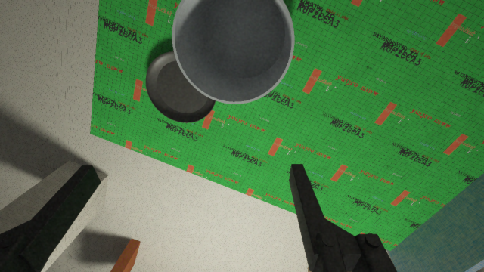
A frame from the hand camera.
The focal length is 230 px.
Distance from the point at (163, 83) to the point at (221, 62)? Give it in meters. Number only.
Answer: 0.161
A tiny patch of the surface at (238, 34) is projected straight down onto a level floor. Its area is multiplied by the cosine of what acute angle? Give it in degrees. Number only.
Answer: 0
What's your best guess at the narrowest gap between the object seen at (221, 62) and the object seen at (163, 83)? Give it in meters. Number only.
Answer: 0.009
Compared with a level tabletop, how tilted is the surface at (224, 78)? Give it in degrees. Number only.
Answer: 88
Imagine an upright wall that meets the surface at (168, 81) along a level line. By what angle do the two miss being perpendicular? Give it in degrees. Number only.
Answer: 0
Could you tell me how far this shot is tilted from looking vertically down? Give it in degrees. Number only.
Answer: 29
